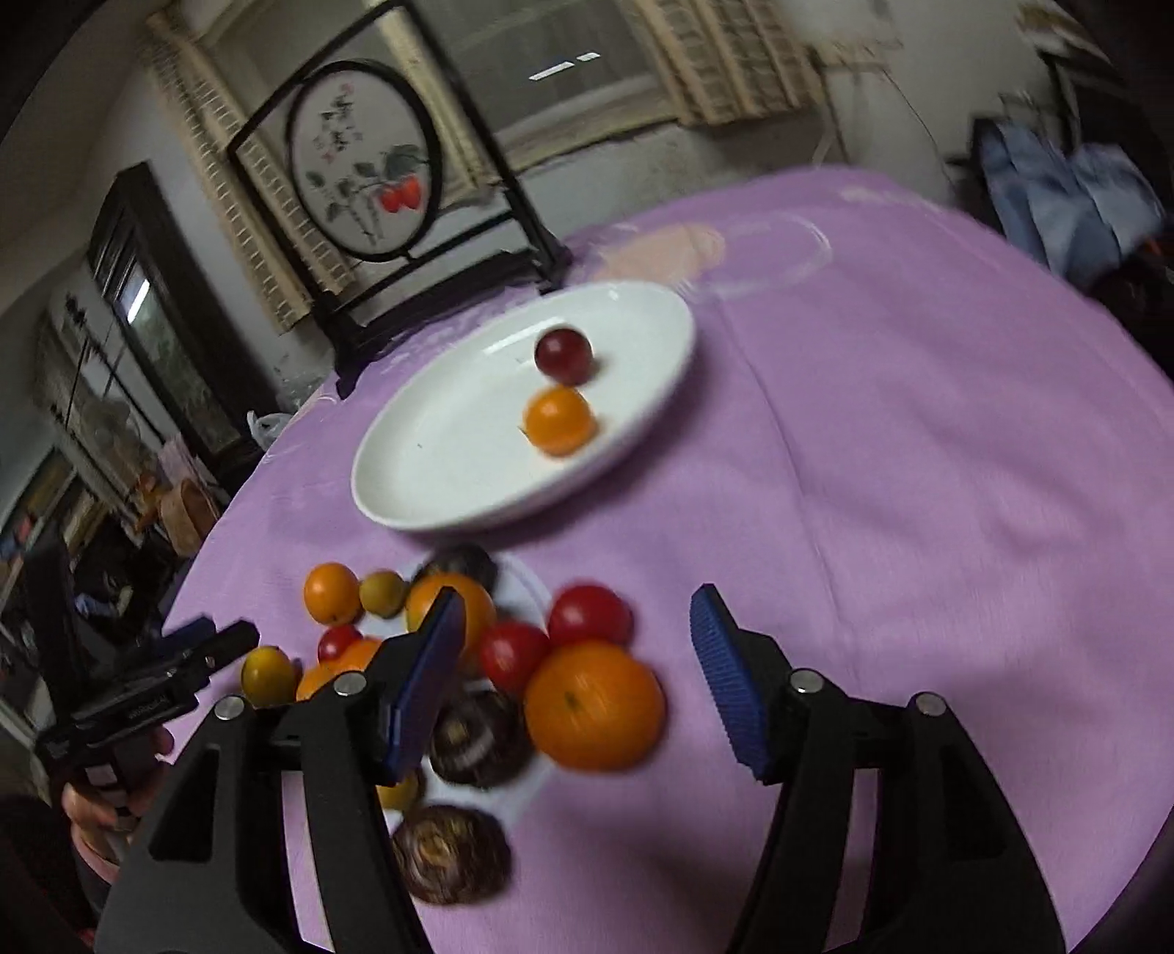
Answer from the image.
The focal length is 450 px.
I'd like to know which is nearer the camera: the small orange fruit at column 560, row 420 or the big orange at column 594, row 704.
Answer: the big orange
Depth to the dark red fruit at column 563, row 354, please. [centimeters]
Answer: 28.4 cm
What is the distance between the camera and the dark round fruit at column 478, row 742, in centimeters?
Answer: 13.6 cm
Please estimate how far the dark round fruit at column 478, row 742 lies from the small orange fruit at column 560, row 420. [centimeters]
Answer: 15.6 cm
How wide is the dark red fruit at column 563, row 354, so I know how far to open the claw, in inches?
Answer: 1.6 in
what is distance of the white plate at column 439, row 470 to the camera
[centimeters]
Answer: 30.5 cm
